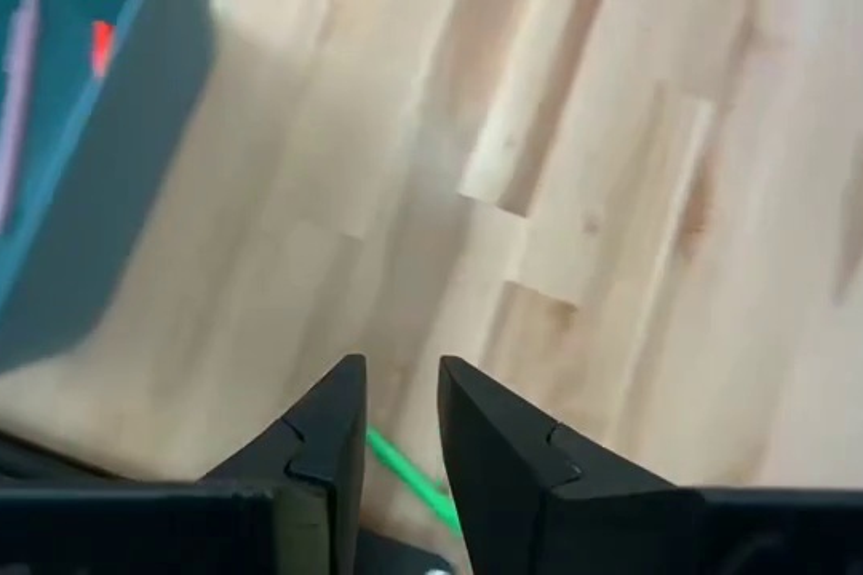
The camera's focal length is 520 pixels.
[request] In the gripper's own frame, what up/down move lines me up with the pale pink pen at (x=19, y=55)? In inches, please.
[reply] Shift 3.3 inches up.
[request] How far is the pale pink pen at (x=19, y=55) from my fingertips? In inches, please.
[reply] My estimate: 13.2 inches.
